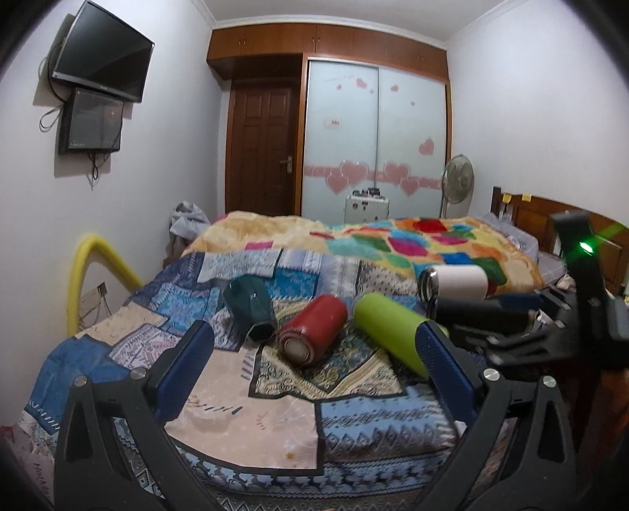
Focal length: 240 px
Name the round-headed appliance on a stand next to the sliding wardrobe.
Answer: It is an electric fan.
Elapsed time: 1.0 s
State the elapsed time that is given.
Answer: The elapsed time is 1.0 s.
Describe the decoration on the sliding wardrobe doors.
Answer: They are decorated with pink hearts and a pink horizontal band.
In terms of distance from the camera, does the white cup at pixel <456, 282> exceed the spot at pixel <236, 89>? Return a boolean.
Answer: False
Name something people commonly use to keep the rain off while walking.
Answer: An umbrella.
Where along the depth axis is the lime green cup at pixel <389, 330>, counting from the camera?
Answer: 0.29 m.
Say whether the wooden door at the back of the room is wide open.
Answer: No, it's closed.
